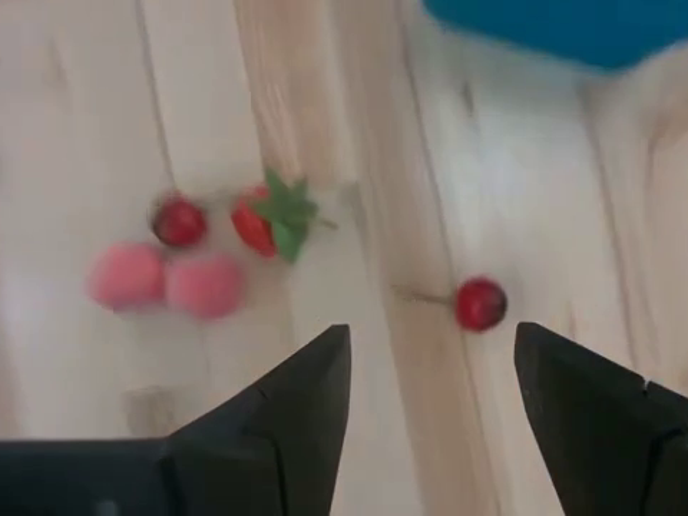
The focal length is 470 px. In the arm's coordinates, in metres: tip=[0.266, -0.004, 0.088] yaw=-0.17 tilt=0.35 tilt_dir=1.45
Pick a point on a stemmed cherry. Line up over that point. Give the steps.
Stemmed cherry: pixel (482, 304)
Going straight down, the gripper lands at: (416, 299)
Error right in the picture ≈ 0.028 m
Error up in the picture ≈ -0.001 m
Picture right, in the arm's axes = (cos(yaw), sin(yaw)) = (cos(-0.17), sin(-0.17)) = (0.986, -0.169)
Picture up, in the arm's axes = (-sin(yaw), cos(yaw)) = (0.169, 0.986)
Move = error right × picture right + error up × picture up = 0.028 × (0.986, -0.169) + (-0.001) × (0.169, 0.986) = (0.027, -0.006) m
Target = tip + move = (0.266, -0.004) + (0.027, -0.006) = (0.293, -0.010) m
Distance to move = √(0.027² + (-0.006)²) = 0.028 m
Lined up to begin with (within 0.02 m)? 0.028 ≥ 0.02, so no
